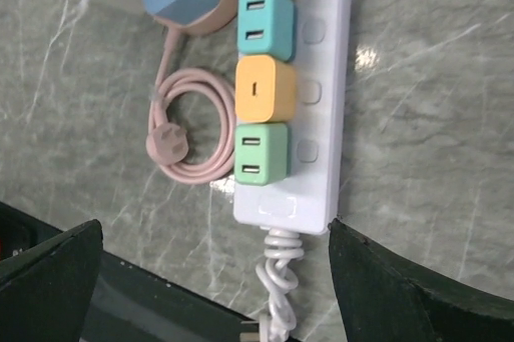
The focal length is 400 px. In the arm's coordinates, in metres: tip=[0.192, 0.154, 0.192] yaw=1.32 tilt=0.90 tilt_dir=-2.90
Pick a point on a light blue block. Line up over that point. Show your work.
Light blue block: at (267, 11)
Going straight down, the gripper lands at: (333, 186)
Error right in the image ≈ -0.030 m
Error up in the image ≈ 0.112 m
Image right, in the arm's axes = (cos(yaw), sin(yaw)) = (cos(1.32), sin(1.32)) = (0.248, 0.969)
Image up, in the arm's axes = (-sin(yaw), cos(yaw)) = (-0.969, 0.248)
Move = error right · image right + error up · image up = -0.030 · (0.248, 0.969) + 0.112 · (-0.969, 0.248) = (-0.116, -0.001) m
New position = tip + move = (0.192, 0.154) + (-0.116, -0.001) = (0.076, 0.153) m
Length of the move = √((-0.116)² + (-0.001)²) = 0.116 m
Lined up before the move (within 0.02 m)? 0.116 ≥ 0.02, so no
